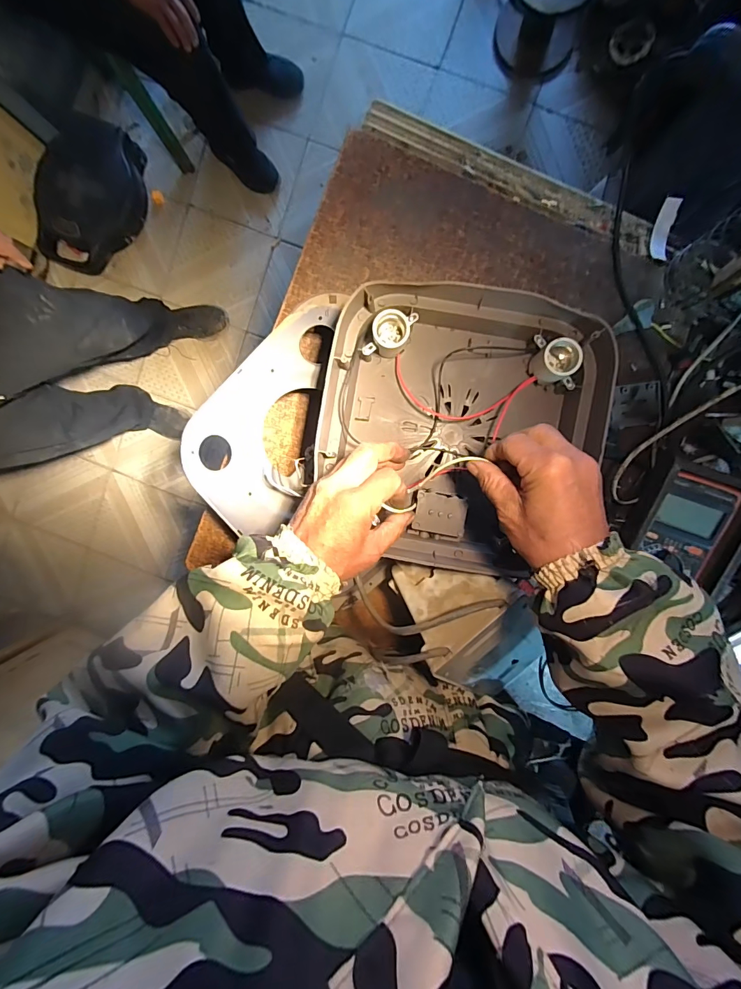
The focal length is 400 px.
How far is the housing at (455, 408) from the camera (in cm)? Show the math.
Edge pixels: (316, 429), (608, 429)
Real size ≈ 29.8 cm
Size in the image = 608 - 316 = 292 px
Depth = focal length · real size / size in the image = 400 · 29.8 / 292 = 40.8 cm
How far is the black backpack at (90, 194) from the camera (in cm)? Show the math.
Edge pixels: (90, 115), (90, 276)
Real size ≈ 46.5 cm
Size in the image = 276 - 115 = 161 px
Depth = focal length · real size / size in the image = 400 · 46.5 / 161 = 115.5 cm
